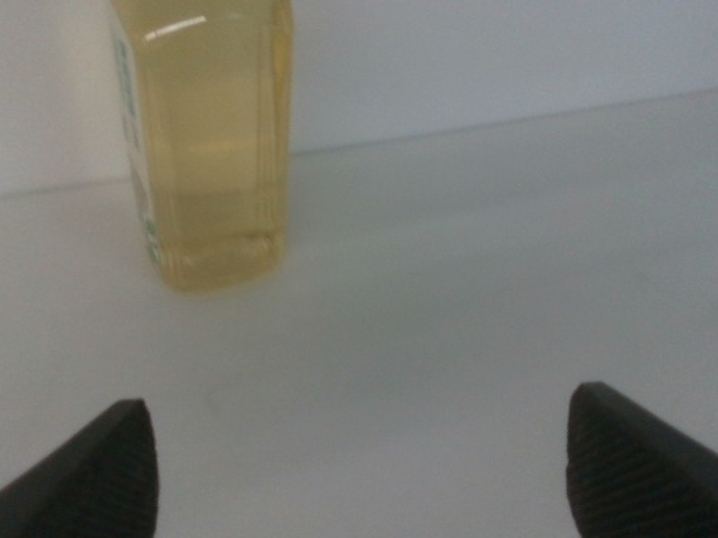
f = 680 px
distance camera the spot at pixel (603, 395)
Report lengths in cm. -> 11.2 cm
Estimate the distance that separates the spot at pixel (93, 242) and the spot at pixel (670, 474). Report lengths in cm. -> 30.7 cm
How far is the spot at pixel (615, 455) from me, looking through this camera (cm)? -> 10.1 cm
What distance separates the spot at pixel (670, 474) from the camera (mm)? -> 88 mm
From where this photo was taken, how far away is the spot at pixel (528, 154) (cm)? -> 45.2 cm
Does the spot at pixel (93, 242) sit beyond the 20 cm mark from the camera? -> Yes
